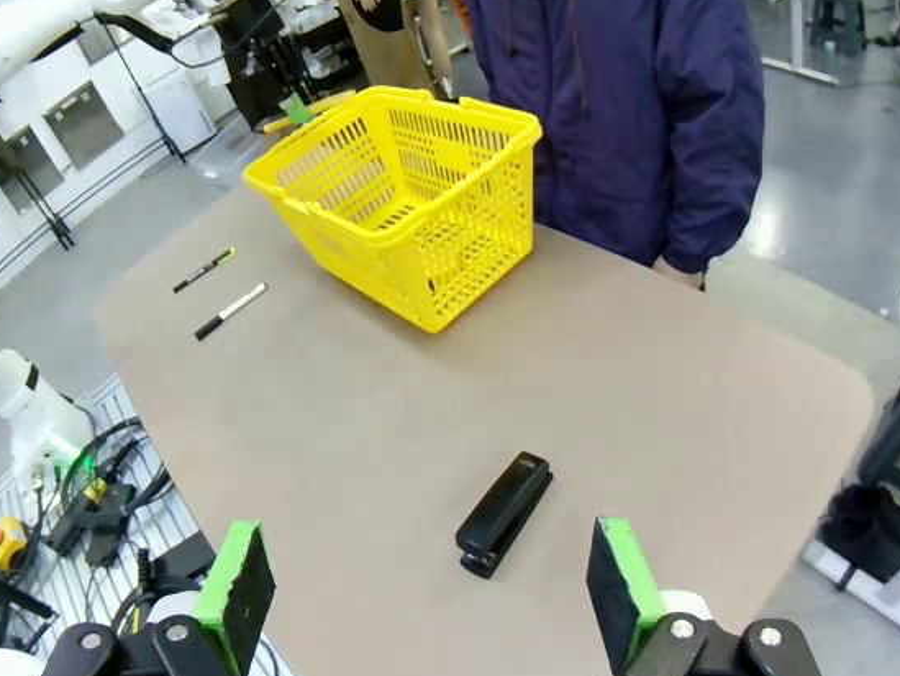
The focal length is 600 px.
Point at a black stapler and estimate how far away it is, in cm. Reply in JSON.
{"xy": [504, 512], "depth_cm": 50.2}
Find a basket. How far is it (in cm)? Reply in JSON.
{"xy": [405, 189], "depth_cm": 93.0}
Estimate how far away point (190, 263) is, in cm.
105.1
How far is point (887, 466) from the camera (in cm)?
107.3
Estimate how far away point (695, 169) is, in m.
0.652
